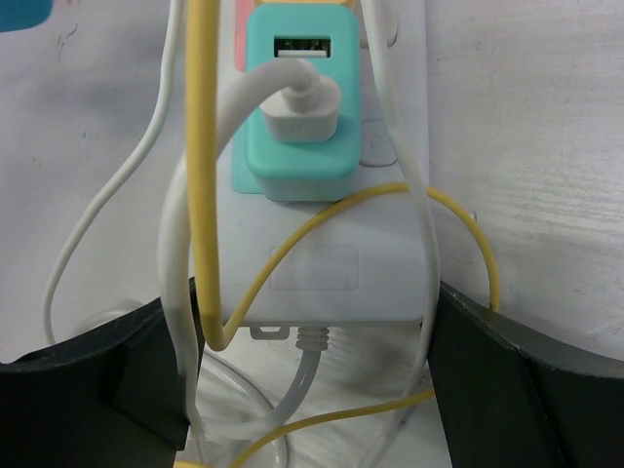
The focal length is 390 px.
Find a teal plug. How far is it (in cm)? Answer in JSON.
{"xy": [317, 33], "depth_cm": 8.6}
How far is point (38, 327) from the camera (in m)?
0.304
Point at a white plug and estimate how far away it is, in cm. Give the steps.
Position in the image: (299, 116)
Edge pixels: (269, 130), (341, 98)
Apparent span = sqrt((341 - 269)^2 + (130 - 98)^2) = 79 px
Physical span ≈ 1.7 cm
Distance = focal length * physical span / apparent span = 390 * 1.7 / 79 = 8.4 cm
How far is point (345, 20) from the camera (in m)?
0.086
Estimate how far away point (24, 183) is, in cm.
32.8
